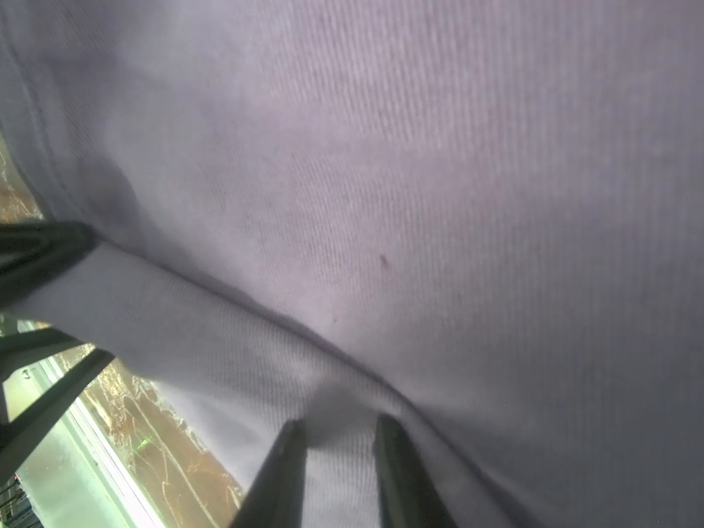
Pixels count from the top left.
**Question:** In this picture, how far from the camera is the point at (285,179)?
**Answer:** 0.081 meters

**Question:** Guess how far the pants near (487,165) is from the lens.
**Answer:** 0.063 meters

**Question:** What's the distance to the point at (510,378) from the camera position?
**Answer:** 0.079 meters

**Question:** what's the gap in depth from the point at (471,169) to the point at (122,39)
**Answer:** 0.020 meters

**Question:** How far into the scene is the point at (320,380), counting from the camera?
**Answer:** 0.102 meters

